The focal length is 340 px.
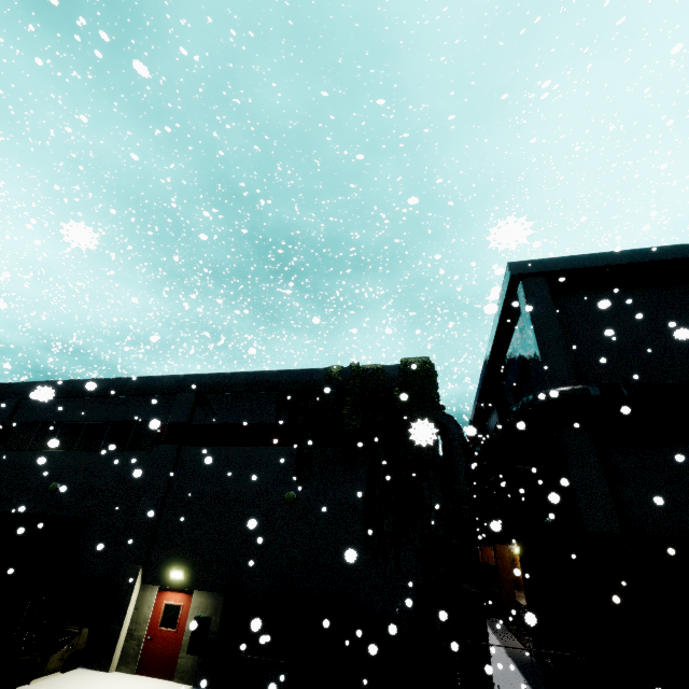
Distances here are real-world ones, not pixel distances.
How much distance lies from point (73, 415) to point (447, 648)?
19.1 metres

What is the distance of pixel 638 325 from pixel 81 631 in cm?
2328

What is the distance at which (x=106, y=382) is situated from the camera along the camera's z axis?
17922 mm

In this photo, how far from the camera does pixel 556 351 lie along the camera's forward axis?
44.1 ft

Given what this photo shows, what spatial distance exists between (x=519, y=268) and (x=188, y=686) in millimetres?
19494

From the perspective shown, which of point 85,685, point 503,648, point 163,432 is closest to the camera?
point 85,685

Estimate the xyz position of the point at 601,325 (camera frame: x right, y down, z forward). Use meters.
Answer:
(10.48, -0.77, 14.06)

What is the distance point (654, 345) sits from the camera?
13211 mm

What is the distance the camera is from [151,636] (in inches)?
466

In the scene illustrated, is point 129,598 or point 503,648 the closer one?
point 129,598

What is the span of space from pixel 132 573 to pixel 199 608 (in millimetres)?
3059

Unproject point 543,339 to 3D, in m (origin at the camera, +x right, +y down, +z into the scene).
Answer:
(7.96, -0.19, 13.80)

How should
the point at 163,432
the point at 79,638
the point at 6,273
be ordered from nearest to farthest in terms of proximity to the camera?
the point at 6,273, the point at 79,638, the point at 163,432

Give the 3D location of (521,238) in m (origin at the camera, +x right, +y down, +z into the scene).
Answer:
(0.72, -0.43, 1.40)

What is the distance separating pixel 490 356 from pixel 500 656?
15543 millimetres

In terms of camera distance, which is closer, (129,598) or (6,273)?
(6,273)

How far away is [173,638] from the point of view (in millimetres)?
11648

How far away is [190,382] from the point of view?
656 inches

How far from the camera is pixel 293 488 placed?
1323 cm

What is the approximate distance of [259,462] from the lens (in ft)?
46.1

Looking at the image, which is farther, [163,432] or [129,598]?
[163,432]

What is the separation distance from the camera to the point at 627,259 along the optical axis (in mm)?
14336

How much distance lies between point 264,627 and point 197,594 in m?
2.71
